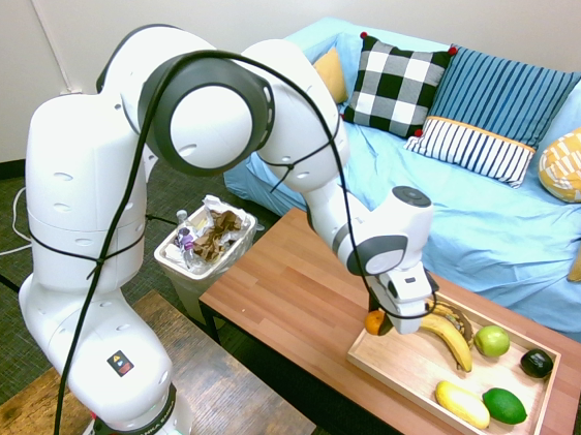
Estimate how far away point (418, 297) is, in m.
0.743
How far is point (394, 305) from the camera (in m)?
0.794
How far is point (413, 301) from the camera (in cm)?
75.6
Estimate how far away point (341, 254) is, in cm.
69.7
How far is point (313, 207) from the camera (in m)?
0.712
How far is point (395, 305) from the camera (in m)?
0.790
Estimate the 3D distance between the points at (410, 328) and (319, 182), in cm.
41.3
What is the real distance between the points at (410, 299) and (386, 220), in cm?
16.3
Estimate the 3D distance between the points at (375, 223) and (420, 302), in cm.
18.8
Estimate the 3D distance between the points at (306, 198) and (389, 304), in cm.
37.7
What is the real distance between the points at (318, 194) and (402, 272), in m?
0.315
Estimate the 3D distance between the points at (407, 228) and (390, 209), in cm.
4.4
